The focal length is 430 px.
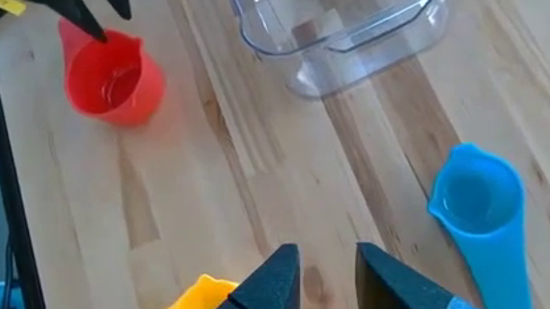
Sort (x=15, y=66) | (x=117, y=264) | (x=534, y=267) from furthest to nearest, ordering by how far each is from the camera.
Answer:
1. (x=15, y=66)
2. (x=117, y=264)
3. (x=534, y=267)

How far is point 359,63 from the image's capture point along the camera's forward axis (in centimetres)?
37.8

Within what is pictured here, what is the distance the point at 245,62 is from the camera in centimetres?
41.0

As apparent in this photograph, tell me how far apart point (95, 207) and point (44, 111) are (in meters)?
0.127

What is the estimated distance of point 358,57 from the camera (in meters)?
0.380

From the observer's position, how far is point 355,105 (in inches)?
14.55

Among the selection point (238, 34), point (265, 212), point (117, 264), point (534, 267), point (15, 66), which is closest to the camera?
point (534, 267)

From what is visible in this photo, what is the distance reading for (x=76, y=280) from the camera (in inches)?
15.79

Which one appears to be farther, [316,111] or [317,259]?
[316,111]

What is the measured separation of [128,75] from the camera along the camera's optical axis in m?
0.436

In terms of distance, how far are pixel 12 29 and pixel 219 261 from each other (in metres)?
0.364

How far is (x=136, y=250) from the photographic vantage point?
392mm

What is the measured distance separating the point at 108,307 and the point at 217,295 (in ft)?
0.404

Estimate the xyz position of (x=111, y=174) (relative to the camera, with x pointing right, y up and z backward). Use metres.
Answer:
(-0.159, -0.020, -0.419)

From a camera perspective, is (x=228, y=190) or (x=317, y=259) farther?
(x=228, y=190)

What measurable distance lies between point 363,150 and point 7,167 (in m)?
0.370

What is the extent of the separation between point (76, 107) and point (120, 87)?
0.055 metres

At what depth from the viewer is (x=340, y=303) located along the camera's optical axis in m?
0.332

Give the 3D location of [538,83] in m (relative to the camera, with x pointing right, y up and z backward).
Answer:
(0.209, 0.056, -0.333)

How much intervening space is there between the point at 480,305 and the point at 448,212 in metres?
0.075

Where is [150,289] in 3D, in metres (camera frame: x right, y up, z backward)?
(-0.112, -0.122, -0.379)

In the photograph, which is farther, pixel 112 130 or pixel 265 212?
pixel 112 130

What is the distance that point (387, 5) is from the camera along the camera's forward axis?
0.384m
